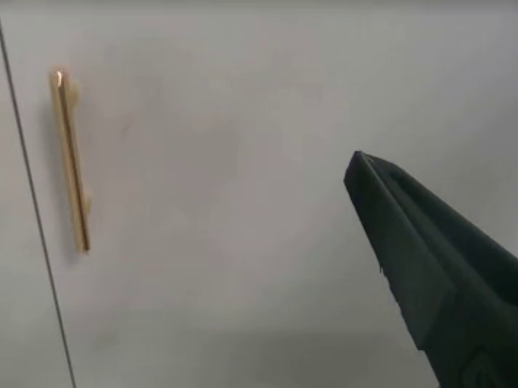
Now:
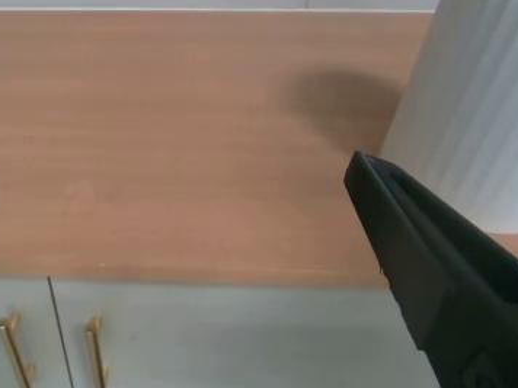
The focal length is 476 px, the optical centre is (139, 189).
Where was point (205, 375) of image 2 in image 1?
[232, 205]
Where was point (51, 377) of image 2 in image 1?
[8, 214]
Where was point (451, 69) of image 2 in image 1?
out of view
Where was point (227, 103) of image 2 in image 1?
out of view
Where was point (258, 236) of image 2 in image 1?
out of view
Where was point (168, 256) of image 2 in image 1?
out of view
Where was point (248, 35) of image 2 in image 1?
out of view
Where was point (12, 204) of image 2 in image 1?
out of view
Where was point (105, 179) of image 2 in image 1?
out of view
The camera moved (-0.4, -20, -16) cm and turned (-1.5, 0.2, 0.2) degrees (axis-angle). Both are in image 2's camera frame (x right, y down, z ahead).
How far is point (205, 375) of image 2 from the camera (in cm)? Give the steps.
In image 1: (232, 205)
Lens distortion: small
Corrected for the turn = (232, 205) rotated by (1.5, -0.2, -0.2) degrees = (230, 192)
Parallax in y = 192 - 375 = -183 px
Pixels from centre = 192 - 189 = 3 px
Depth = (focal length * move down - pixels from centre * move ahead) / parallax = (476 * (-20) - 3 * (-16)) / (-183) = (-9520 - (-48)) / (-183) = -9472 / (-183) = 51.8 cm
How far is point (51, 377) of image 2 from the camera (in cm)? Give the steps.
In image 1: (8, 214)
Lens distortion: small
Corrected for the turn = (8, 214) rotated by (1.5, -0.2, -0.2) degrees = (6, 202)
Parallax in y = 202 - 377 = -175 px
Pixels from centre = 202 - 189 = 13 px
Depth = (focal length * move down - pixels from centre * move ahead) / parallax = (476 * (-20) - 13 * (-16)) / (-175) = (-9520 - (-208)) / (-175) = -9312 / (-175) = 53.2 cm
